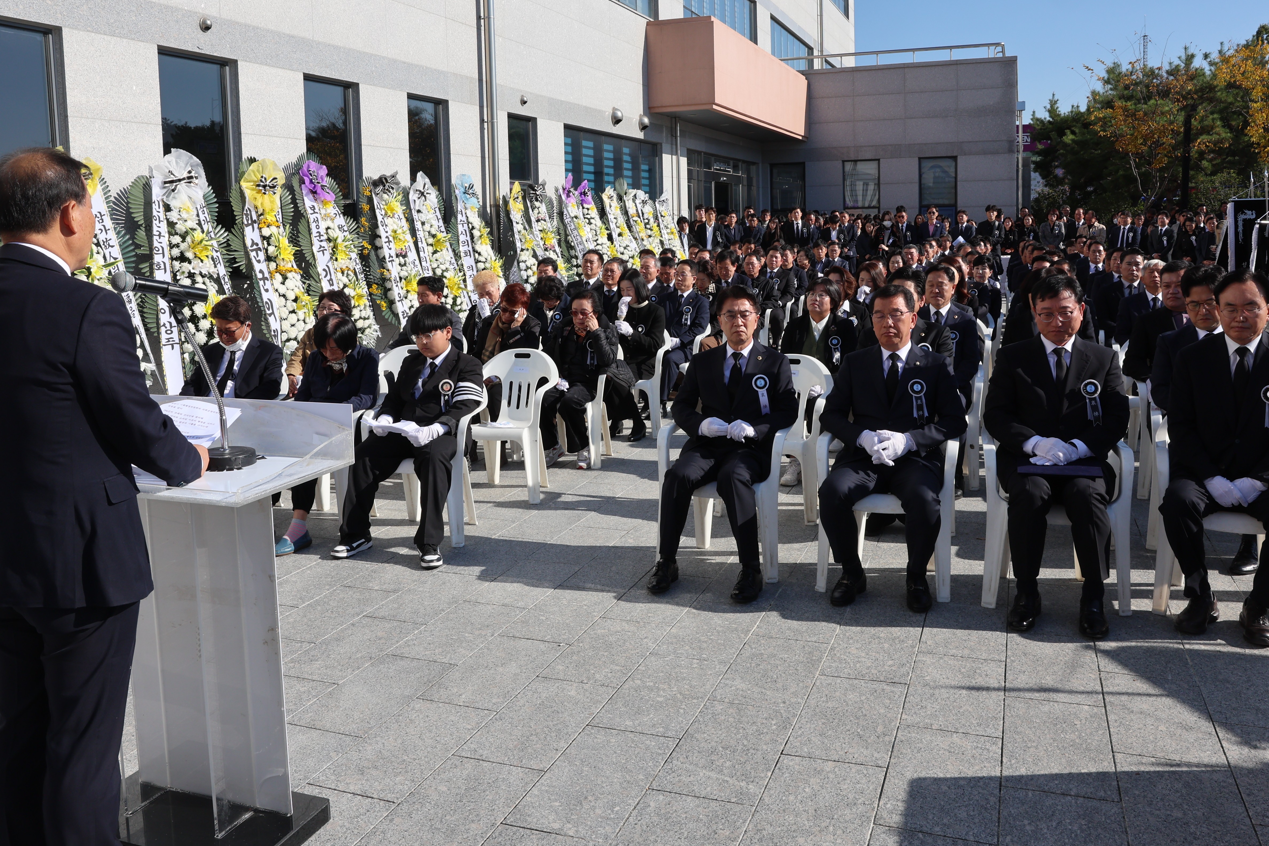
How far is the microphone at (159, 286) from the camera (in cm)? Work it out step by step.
Edges: (109, 279), (207, 300)
Physical span parallel to the image plane ~ 25.0 cm
Span in the image = sqrt((207 - 109)**2 + (300 - 279)**2) = 100 px
Focal length ~ 1000 px
Distance = focal length * physical span / span in the image = 1000 * 25.0 / 100 = 250.0 cm
